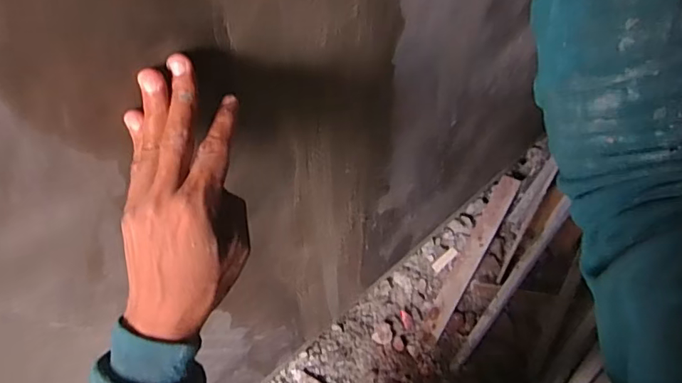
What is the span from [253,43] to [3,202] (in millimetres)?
207

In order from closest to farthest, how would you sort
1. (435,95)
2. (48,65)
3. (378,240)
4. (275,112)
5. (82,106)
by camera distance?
(48,65)
(82,106)
(275,112)
(435,95)
(378,240)

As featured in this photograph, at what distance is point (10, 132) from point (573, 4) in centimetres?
33.0

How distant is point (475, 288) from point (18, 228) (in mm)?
1313

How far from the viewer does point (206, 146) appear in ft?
1.158

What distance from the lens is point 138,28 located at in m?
0.320

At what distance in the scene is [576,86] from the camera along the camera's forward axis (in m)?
0.299

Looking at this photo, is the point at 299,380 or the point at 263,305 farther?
the point at 299,380

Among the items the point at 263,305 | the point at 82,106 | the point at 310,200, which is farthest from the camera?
the point at 263,305

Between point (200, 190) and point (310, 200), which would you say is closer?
point (200, 190)

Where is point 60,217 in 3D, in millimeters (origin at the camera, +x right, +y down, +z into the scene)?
(-213, 20, 385)

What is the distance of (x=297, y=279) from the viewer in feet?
2.959

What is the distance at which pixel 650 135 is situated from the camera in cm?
29.1

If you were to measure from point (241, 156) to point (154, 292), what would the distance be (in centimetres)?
19.1

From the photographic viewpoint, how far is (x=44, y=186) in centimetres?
35.4

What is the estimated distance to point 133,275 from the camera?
13.84 inches

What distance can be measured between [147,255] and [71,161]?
0.089 m

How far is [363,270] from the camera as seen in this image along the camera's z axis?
3.842ft

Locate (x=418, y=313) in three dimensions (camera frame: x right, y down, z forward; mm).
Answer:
(226, 354, 1478)

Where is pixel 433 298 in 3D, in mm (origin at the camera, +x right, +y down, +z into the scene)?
(273, 314, 1494)

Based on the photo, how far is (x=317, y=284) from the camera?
3.421 ft

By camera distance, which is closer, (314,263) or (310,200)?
(310,200)

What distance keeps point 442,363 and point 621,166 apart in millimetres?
1213
